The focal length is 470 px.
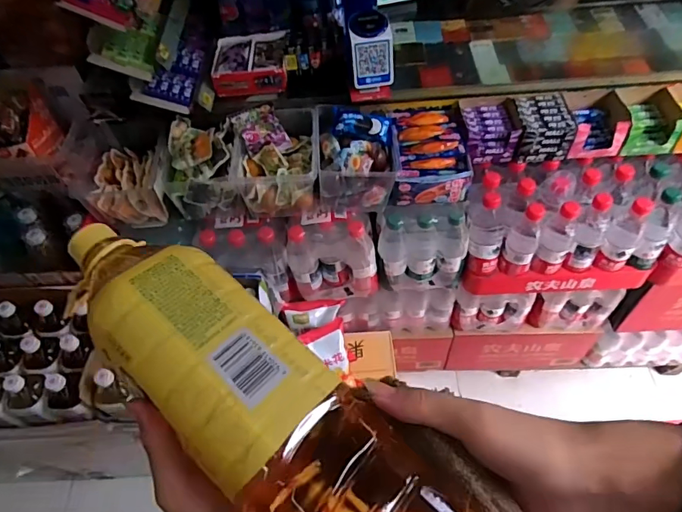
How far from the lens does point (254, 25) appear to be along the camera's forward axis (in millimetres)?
1002

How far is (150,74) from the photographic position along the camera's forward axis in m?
0.837

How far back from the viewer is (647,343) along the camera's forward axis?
1304 mm

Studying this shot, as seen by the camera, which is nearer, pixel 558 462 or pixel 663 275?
pixel 558 462

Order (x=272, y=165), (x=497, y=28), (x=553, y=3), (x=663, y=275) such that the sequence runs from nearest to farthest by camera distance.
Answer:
1. (x=272, y=165)
2. (x=663, y=275)
3. (x=497, y=28)
4. (x=553, y=3)

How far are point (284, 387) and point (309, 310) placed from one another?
0.828 meters

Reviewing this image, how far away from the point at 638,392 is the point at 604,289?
0.612 m

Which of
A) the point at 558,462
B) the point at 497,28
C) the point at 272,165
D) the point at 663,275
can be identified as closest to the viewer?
the point at 558,462

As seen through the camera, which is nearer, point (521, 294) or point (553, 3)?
point (521, 294)

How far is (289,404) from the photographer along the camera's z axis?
0.791ft

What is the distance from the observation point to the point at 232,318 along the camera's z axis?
0.854 ft

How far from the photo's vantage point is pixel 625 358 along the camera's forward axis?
4.456 ft

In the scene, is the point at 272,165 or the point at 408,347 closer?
the point at 272,165

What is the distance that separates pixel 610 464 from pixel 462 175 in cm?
69.1

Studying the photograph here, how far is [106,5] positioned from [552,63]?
0.934 meters

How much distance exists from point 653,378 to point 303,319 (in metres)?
1.153

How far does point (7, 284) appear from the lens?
1009 millimetres

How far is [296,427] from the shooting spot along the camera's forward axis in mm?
236

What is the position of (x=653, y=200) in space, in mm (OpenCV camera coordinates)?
(606, -108, 906)

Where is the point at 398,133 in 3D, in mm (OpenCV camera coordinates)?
(112, -240, 915)

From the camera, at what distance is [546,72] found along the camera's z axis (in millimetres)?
1081

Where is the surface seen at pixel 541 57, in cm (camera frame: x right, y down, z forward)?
(47.9, -47.4, 111.5)

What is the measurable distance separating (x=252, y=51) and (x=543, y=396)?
130.8 cm
